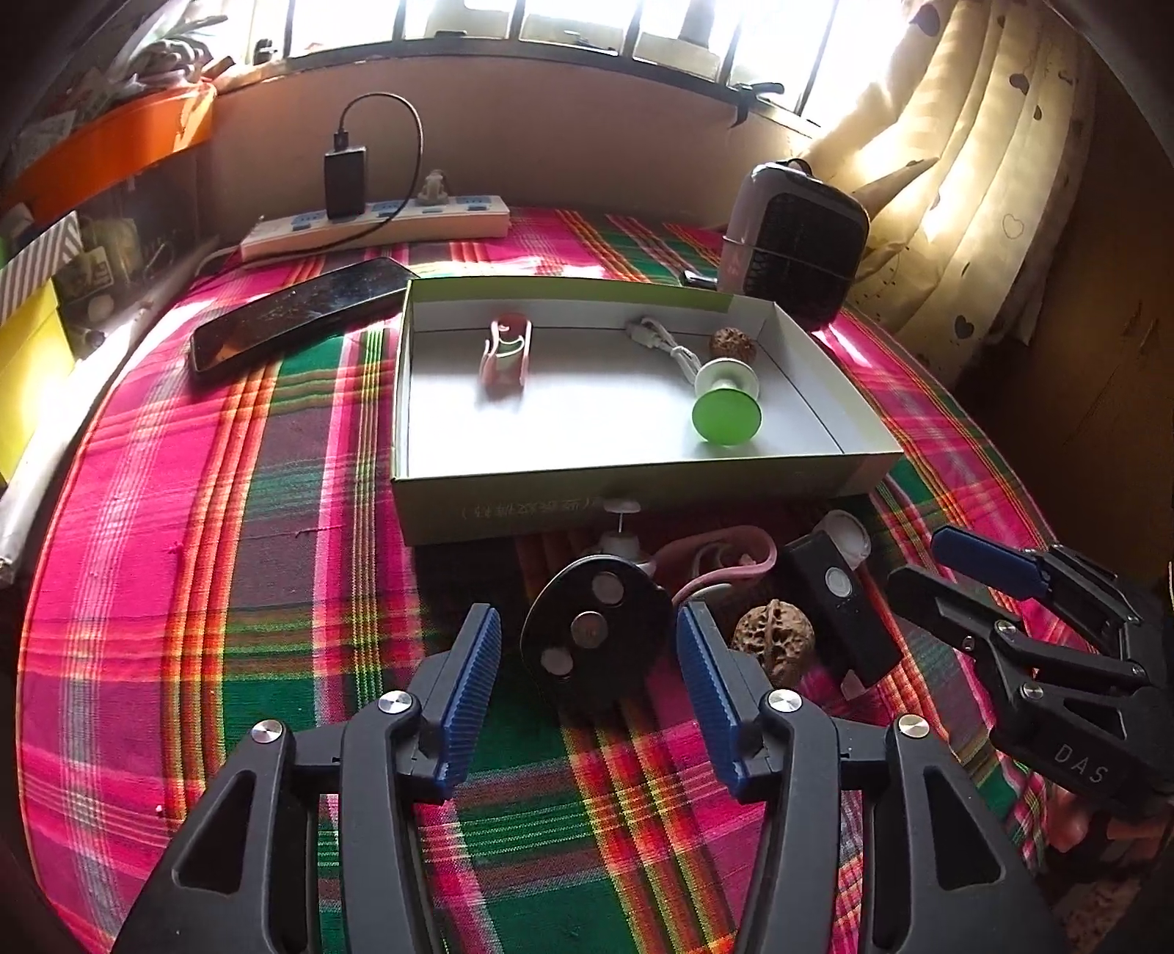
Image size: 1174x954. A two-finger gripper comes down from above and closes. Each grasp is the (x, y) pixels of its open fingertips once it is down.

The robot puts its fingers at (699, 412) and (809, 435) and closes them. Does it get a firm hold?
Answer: No

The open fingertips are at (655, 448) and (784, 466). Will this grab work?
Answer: No

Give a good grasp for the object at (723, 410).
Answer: [[651, 423], [776, 444]]

